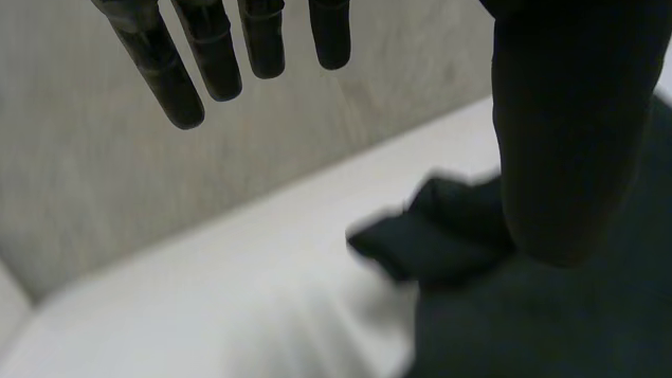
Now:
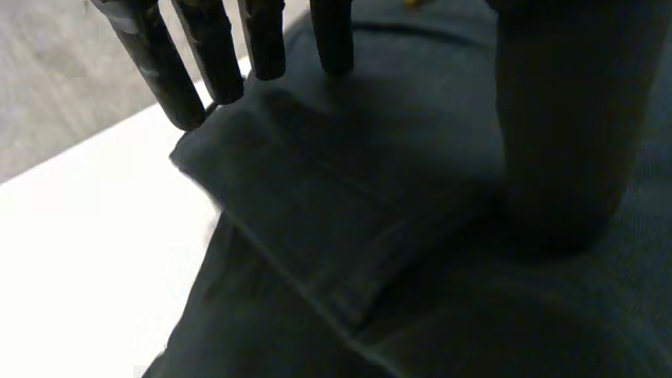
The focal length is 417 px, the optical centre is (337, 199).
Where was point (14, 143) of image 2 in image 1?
[315, 151]
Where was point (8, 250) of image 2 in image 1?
[335, 231]
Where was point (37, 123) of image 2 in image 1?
[332, 138]
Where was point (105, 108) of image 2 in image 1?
[377, 131]
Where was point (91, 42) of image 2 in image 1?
[379, 79]
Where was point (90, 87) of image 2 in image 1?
[371, 113]
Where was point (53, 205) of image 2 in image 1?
[357, 203]
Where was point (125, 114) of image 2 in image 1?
[389, 137]
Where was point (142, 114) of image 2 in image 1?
[405, 139]
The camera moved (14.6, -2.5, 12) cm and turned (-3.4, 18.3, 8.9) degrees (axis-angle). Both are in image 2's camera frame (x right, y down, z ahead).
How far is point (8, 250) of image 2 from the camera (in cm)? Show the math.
Match in image 1: (335, 231)
Lens distortion: small
With the camera's turn undone = (335, 231) rotated by (3.4, -18.3, -8.9) degrees = (201, 218)
Parallax in x = 201 − 8 = 193 px
Pixels from centre = 201 − 337 = -136 px
Depth = (focal length × move right − pixels from centre × move ahead) / parallax = (417 × 14.6 − (-136) × 12) / 193 = (6088.2 − (-1632)) / 193 = 7720.2 / 193 = 40.0 cm
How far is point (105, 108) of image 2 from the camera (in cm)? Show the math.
Match in image 1: (377, 131)
Lens distortion: small
With the camera's turn undone = (377, 131) rotated by (3.4, -18.3, -8.9) degrees = (229, 108)
Parallax in x = 229 − 105 = 124 px
Pixels from centre = 229 − 337 = -108 px
Depth = (focal length × move right − pixels from centre × move ahead) / parallax = (417 × 14.6 − (-108) × 12) / 124 = (6088.2 − (-1296)) / 124 = 7384.2 / 124 = 59.5 cm
